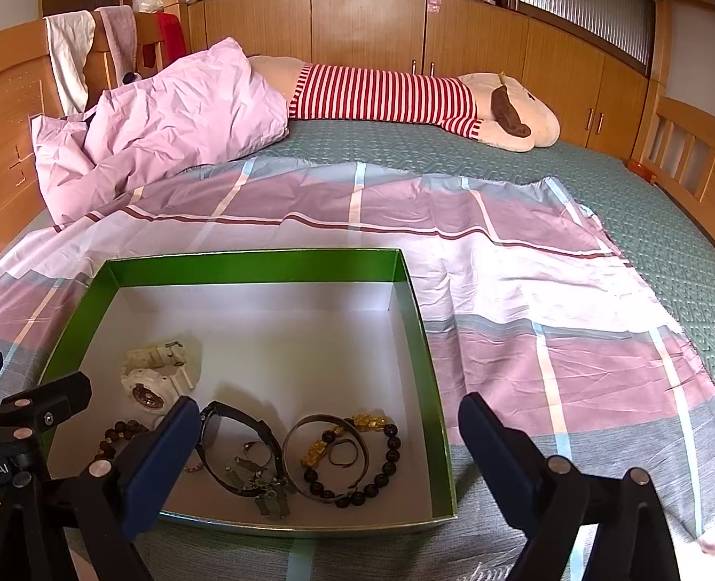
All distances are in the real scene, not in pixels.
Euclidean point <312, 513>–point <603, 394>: 29.0cm
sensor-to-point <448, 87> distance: 81.3cm
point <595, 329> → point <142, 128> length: 79.7cm
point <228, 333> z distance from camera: 28.5cm
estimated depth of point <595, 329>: 31.2cm
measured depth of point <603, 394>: 25.1cm
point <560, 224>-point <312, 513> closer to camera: point <312, 513>
